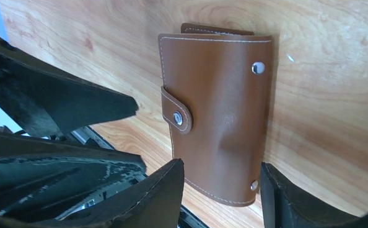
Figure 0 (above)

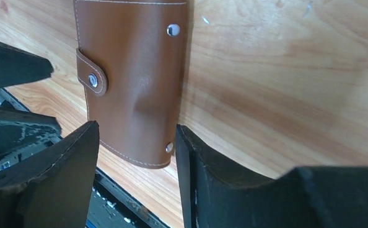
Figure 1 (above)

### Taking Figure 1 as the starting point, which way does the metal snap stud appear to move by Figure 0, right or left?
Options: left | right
right

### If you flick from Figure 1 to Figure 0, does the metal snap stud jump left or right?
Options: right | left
right

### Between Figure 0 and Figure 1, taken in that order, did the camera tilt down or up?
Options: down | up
down

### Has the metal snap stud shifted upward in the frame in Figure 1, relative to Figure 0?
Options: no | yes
yes

